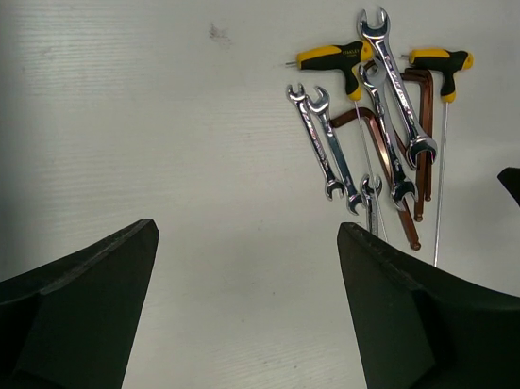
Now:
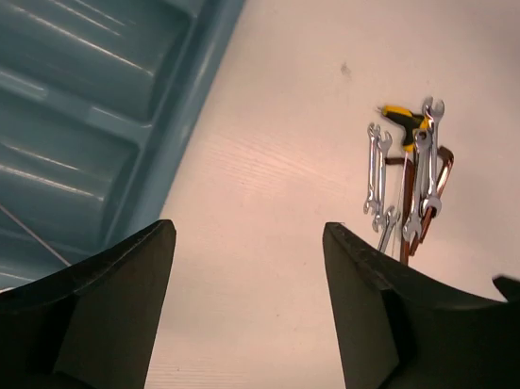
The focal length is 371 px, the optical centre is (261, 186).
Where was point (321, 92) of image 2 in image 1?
[195, 81]
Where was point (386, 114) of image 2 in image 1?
[302, 66]
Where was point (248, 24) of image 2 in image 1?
[43, 43]
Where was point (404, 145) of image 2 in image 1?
[348, 93]
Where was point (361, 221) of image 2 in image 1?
[330, 212]
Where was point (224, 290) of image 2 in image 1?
[181, 368]
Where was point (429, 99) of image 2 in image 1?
[361, 14]
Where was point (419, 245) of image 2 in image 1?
[425, 203]
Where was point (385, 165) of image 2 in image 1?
[332, 129]
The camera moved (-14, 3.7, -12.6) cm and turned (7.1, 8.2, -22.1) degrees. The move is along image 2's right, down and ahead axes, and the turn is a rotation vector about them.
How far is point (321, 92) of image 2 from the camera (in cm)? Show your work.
Same point in image 1: (195, 81)
Lens distortion: small
With the camera's turn undone = (195, 81) rotated by (-7.1, -8.2, 22.1) degrees = (179, 99)
Parallax in x = 179 - 321 = -142 px
Pixels from centre = 179 - 261 = -82 px
Depth = (focal length * move right - pixels from centre * move ahead) / parallax = (371 * (-14) - (-82) * (-12.6)) / (-142) = (-5194 - 1033.2) / (-142) = -6227.2 / (-142) = 43.9 cm
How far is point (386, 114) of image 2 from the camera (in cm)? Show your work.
Same point in image 1: (302, 66)
Lens distortion: small
With the camera's turn undone = (302, 66) rotated by (-7.1, -8.2, 22.1) degrees = (281, 128)
Parallax in x = 281 - 386 = -105 px
Pixels from centre = 281 - 261 = 20 px
Depth = (focal length * move right - pixels from centre * move ahead) / parallax = (371 * (-14) - 20 * (-12.6)) / (-105) = (-5194 - (-252)) / (-105) = -4942 / (-105) = 47.1 cm
